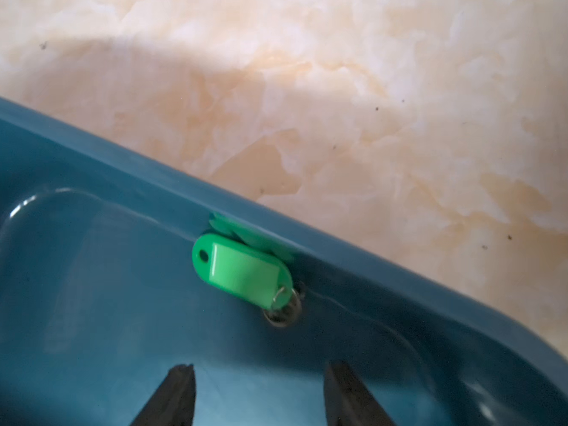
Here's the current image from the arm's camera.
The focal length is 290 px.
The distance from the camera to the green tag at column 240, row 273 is 0.111 metres.
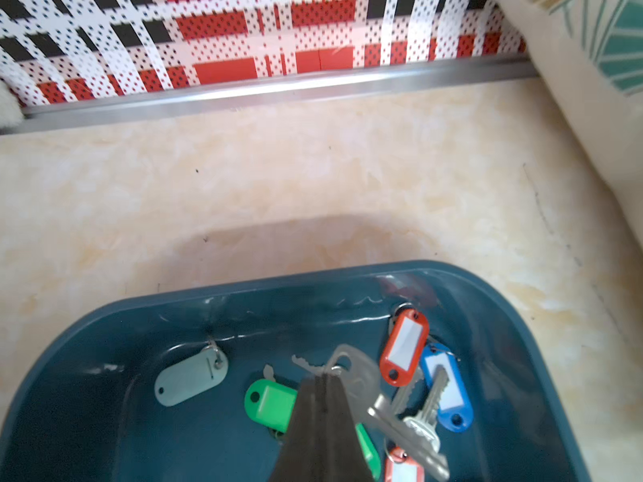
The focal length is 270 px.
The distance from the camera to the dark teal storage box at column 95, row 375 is 0.152 metres.
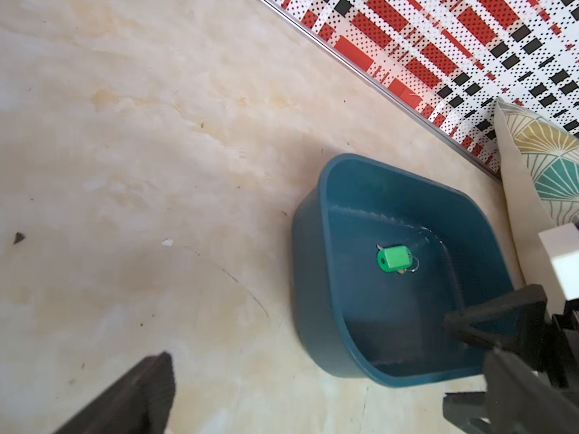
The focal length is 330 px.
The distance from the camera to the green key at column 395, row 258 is 0.342 metres.
